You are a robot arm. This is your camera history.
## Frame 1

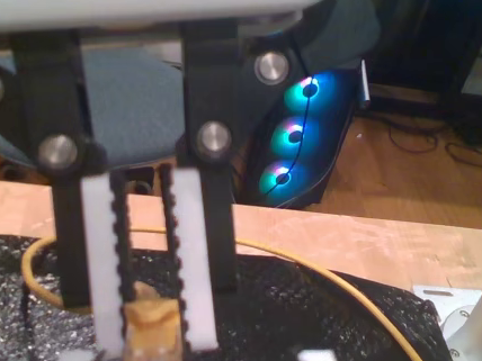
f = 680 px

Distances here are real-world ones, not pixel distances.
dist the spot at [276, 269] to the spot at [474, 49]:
2.1 meters
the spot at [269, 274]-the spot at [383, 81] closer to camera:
The spot at [269, 274]
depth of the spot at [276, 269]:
0.6 meters
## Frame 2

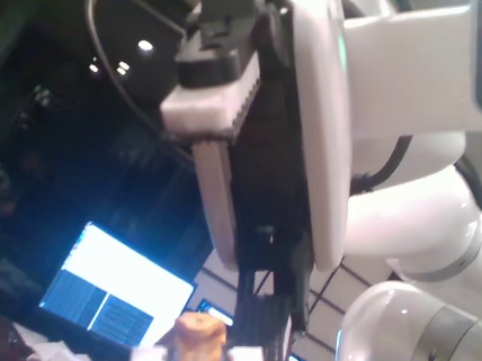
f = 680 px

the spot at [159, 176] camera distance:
3.2 meters
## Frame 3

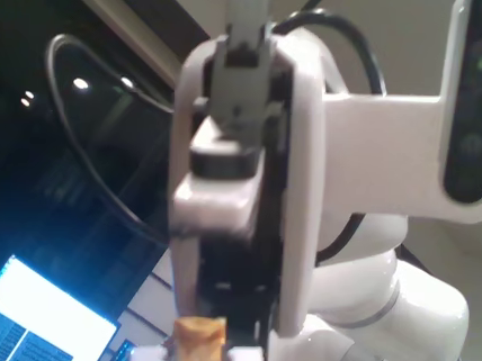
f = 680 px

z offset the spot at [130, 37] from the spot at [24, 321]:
0.9 meters
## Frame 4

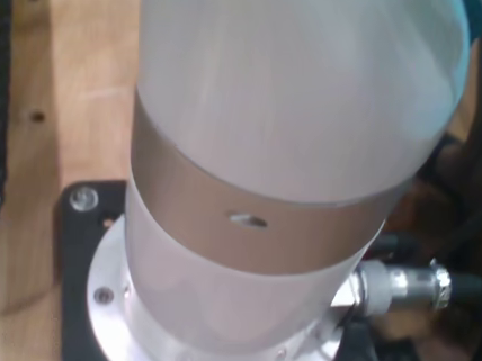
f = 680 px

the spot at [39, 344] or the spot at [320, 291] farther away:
The spot at [39, 344]
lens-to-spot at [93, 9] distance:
0.4 meters
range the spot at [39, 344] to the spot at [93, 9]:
0.2 meters
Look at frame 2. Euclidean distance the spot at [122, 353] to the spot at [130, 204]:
1.0 meters
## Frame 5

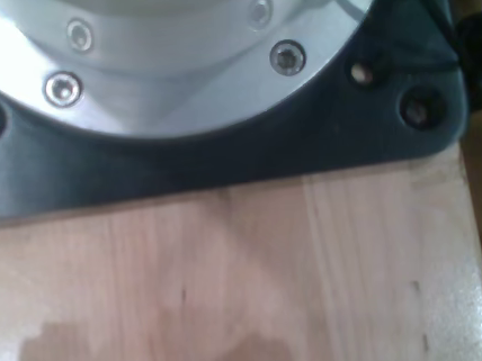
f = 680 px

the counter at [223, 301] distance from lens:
0.2 meters
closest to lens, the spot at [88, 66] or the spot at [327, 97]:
The spot at [88, 66]
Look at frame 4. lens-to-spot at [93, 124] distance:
0.4 meters
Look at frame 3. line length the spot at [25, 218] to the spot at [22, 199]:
0.1 meters
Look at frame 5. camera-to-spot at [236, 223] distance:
0.2 meters
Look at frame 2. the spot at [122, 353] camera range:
2.4 meters
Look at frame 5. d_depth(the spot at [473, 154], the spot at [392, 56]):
0.8 meters
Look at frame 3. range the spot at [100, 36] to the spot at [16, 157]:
0.7 meters
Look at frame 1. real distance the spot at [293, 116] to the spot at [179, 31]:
1.6 meters
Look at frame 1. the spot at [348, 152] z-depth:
2.3 meters
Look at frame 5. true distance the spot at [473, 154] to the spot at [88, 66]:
0.9 meters
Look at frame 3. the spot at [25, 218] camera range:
3.1 meters
